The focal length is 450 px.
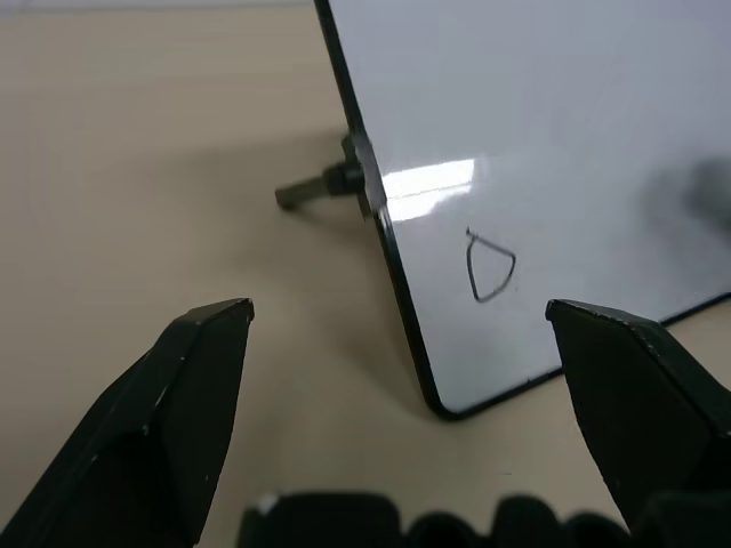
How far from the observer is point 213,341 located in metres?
0.079

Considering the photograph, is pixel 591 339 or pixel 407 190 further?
pixel 407 190

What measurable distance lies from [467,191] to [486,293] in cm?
4.4

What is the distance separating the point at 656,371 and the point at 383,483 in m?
0.118

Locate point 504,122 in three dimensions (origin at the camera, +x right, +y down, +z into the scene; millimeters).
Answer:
(62, -68, 198)

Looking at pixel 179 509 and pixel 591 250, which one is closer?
pixel 179 509

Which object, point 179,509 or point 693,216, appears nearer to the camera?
point 179,509

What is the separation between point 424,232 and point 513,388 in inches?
2.98

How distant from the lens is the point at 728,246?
0.821 ft

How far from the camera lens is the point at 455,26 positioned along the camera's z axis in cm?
19.3

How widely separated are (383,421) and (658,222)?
17.6 centimetres

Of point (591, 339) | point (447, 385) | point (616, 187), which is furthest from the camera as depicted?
point (616, 187)

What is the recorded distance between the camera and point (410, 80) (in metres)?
0.183

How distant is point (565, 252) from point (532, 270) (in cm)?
2.1

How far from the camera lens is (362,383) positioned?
0.616 feet

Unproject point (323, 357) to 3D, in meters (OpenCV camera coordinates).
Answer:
(-0.018, 0.035, 0.193)

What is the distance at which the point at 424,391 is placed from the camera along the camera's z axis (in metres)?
0.176

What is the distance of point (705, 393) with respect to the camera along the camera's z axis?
0.063m

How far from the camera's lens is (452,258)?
0.183 metres

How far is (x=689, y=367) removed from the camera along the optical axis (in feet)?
0.220

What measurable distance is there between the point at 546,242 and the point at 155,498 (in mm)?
183

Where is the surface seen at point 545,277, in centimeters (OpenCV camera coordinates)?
(8.0, 0.1, 19.9)

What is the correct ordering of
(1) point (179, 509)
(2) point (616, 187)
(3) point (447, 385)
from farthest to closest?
1. (2) point (616, 187)
2. (3) point (447, 385)
3. (1) point (179, 509)
